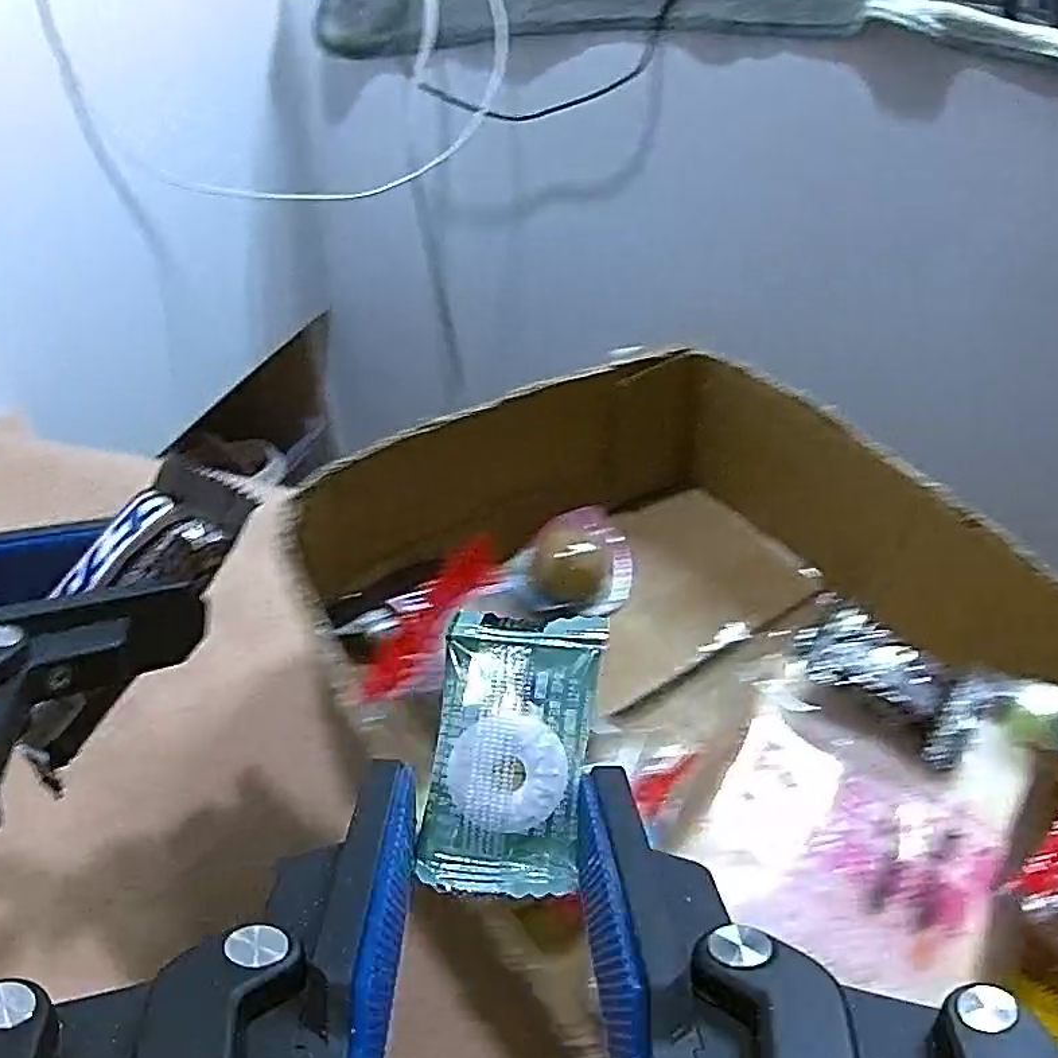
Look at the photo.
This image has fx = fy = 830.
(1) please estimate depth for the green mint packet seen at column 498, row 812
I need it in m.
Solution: 0.120 metres
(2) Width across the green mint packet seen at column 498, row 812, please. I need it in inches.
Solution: 0.9 inches
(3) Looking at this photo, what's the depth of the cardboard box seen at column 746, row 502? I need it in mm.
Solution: 296 millimetres
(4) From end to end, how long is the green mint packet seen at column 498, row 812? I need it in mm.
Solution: 43 millimetres
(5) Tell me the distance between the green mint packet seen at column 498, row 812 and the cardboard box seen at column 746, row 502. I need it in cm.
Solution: 21.0 centimetres
